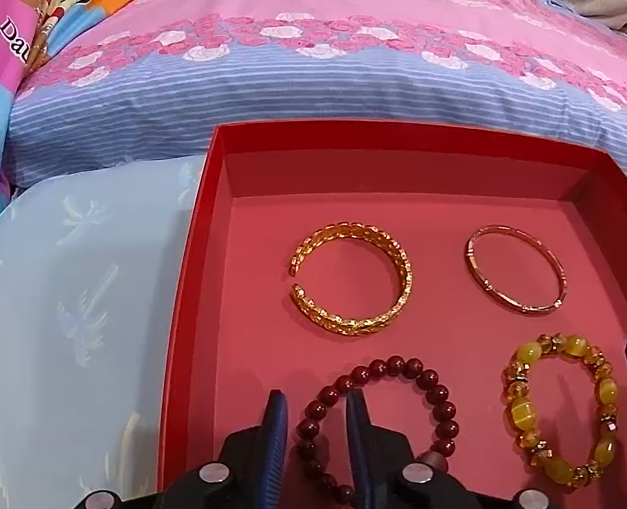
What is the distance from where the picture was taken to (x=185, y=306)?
0.12m

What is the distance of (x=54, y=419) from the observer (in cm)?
13.1

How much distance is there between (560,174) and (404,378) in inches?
6.70

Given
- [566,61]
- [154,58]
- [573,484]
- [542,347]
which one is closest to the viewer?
[573,484]

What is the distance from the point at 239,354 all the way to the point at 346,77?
208mm

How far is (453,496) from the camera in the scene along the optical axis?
63mm

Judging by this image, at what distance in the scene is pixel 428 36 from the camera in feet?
1.08

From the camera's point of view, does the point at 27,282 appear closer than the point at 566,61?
Yes

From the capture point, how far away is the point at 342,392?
0.465 feet

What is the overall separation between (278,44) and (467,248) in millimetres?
224

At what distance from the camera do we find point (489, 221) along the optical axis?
0.21 m

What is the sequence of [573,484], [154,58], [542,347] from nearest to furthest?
[573,484] → [542,347] → [154,58]

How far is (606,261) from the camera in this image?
19.1 cm

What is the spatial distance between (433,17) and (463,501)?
0.49m

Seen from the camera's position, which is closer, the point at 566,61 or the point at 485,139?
the point at 485,139

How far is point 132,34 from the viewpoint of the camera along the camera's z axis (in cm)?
33.1

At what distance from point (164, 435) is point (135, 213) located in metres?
0.16

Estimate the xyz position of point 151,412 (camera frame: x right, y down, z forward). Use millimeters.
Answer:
(-67, 63, 137)

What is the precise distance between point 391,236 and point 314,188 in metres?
0.05

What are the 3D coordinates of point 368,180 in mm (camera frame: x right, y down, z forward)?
(30, -41, 210)

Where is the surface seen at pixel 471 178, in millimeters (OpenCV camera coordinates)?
(93, -47, 209)

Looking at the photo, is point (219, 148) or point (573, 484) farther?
point (219, 148)

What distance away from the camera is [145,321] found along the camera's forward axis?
0.540 ft
